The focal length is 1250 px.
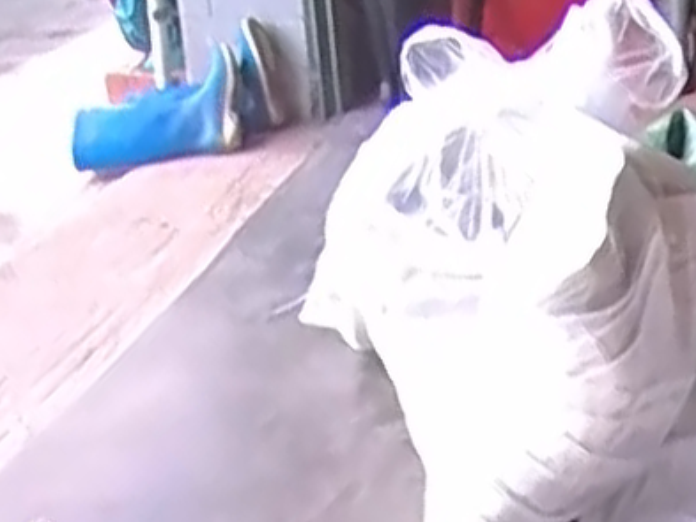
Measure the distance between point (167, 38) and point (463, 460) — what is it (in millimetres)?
1792

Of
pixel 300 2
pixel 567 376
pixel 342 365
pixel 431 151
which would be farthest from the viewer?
pixel 300 2

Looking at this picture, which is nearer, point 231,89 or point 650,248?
point 650,248

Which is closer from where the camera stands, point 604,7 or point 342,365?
point 604,7

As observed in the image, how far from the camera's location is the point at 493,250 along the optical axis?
125.9 cm

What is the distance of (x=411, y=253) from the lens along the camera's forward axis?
1.35m

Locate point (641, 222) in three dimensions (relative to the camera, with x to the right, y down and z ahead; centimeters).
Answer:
(29.5, -3.9, 124.0)

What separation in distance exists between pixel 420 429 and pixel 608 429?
9.04 inches

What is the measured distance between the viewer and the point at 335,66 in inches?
107.84

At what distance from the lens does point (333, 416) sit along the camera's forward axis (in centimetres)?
157.1

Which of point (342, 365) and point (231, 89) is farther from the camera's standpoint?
point (231, 89)

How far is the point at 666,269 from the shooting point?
127.9 centimetres

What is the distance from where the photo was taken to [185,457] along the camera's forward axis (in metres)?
1.51

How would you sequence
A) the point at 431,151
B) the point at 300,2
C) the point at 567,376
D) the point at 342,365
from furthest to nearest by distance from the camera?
the point at 300,2 → the point at 342,365 → the point at 431,151 → the point at 567,376

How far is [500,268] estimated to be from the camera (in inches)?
49.03

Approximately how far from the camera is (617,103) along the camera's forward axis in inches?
55.21

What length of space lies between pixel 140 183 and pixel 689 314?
4.247 ft

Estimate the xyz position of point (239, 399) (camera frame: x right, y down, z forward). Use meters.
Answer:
(-0.138, 0.177, 1.615)

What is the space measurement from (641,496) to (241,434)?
496 mm

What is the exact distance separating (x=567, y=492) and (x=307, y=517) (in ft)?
1.05

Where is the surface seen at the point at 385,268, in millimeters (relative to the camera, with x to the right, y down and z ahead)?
(41, 8, 1377)

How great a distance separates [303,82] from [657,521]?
165.3 cm

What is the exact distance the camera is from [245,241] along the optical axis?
2148mm
